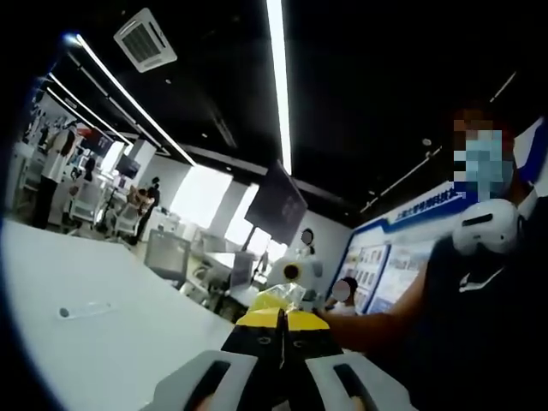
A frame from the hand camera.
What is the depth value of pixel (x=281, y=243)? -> 121.6 centimetres.
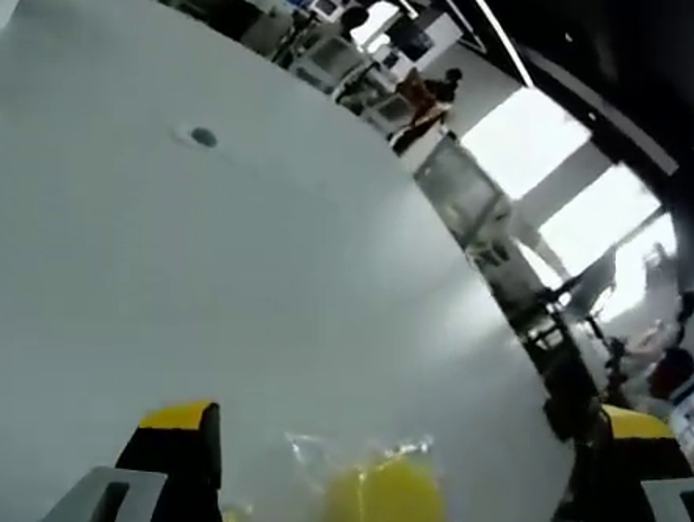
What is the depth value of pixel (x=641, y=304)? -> 285.0 centimetres.
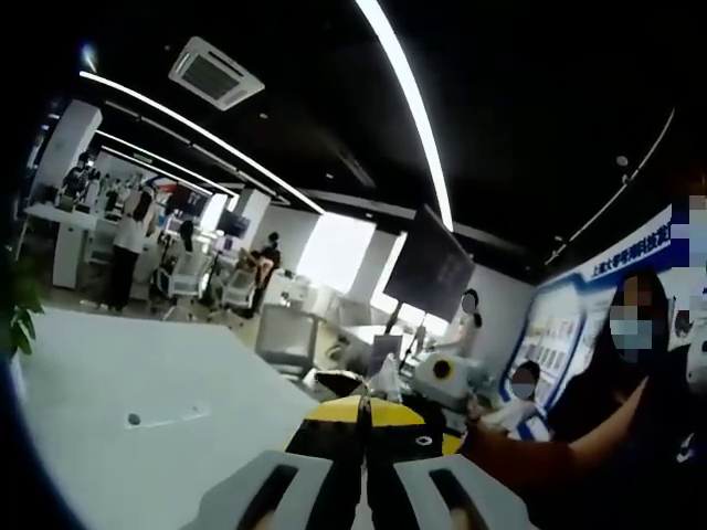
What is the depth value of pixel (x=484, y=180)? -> 245.0 centimetres.
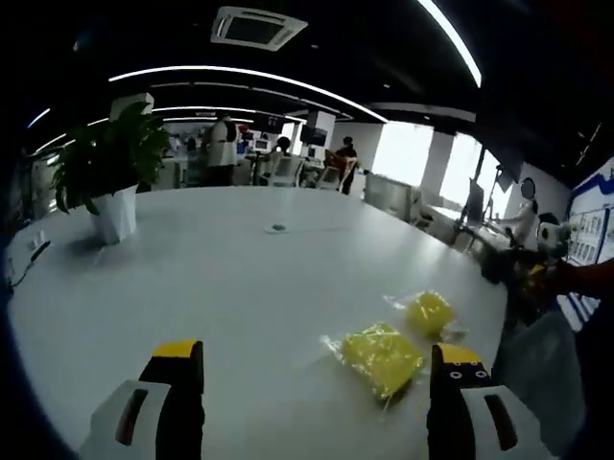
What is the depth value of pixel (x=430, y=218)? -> 214.8 centimetres.
